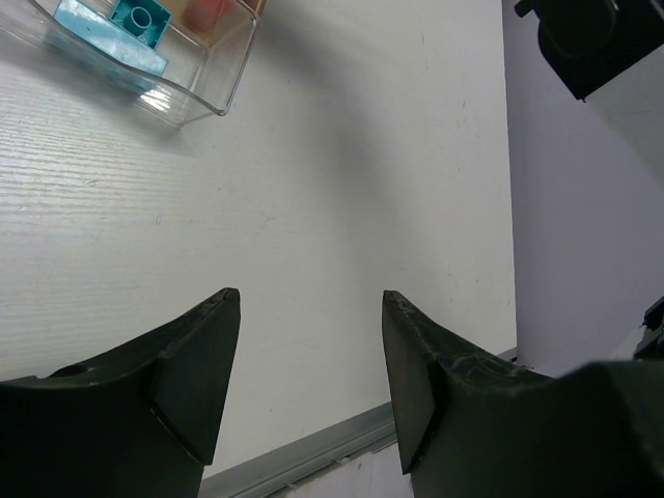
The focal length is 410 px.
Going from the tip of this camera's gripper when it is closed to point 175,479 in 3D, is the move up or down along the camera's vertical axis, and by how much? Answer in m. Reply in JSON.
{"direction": "down", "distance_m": 0.033}

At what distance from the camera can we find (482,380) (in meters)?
0.067

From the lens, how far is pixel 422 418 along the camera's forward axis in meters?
0.085

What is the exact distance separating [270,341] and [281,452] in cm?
10.4

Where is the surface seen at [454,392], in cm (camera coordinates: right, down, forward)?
(2.0, 2.2, 6.3)

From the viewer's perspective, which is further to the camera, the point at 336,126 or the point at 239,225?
the point at 336,126

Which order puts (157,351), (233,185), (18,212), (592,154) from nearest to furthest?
(157,351) < (18,212) < (233,185) < (592,154)

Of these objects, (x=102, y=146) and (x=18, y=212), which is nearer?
(x=18, y=212)

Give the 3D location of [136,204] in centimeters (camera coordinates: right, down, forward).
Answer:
(-13.4, -3.4, 29.0)

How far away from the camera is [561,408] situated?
0.133 ft

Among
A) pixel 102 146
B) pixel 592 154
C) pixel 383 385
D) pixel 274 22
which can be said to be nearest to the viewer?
pixel 102 146

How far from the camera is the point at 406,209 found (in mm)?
514

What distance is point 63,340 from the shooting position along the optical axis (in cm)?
25.6

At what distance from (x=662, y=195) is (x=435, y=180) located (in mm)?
389

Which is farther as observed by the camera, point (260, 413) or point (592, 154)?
point (592, 154)

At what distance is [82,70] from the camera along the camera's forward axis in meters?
0.266

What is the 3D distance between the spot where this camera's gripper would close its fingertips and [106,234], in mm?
193

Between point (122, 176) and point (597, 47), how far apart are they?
0.317m

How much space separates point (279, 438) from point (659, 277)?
0.650 m

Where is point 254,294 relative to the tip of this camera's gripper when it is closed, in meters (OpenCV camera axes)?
(-0.055, 0.019, 0.206)

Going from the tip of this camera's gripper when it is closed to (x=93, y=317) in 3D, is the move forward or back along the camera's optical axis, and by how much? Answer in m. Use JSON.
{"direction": "forward", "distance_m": 0.119}

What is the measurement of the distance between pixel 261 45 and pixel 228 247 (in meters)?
0.188

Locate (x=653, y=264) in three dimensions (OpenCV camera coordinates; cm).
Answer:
(52.9, 1.8, 64.8)

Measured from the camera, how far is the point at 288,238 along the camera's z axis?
38.4 cm

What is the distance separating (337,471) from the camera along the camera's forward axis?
410mm

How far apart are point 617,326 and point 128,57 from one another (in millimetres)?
793

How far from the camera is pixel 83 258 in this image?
26.6cm
